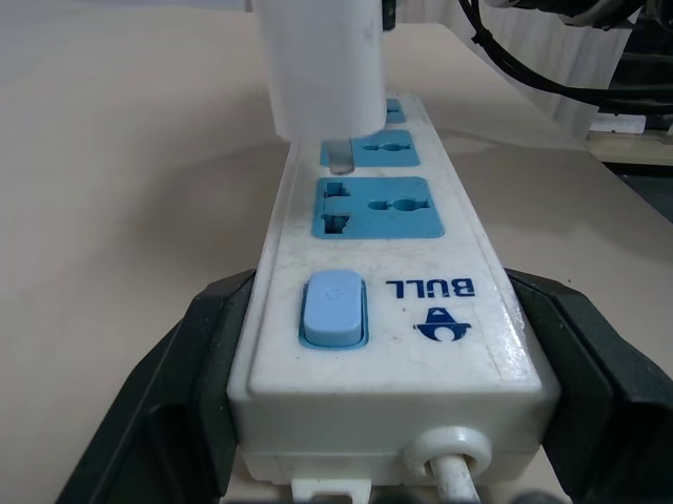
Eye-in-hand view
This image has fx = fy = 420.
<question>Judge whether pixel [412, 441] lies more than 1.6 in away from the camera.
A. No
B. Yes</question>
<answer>B</answer>
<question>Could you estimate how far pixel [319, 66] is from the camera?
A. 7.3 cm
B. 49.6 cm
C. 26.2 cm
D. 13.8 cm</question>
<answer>A</answer>
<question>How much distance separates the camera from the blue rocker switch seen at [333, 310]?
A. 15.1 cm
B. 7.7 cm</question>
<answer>B</answer>
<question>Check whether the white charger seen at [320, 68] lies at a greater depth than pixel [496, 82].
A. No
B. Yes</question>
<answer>A</answer>
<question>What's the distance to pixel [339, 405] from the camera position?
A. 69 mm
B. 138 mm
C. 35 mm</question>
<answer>A</answer>
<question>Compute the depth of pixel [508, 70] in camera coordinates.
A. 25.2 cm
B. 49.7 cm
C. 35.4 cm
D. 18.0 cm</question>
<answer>A</answer>
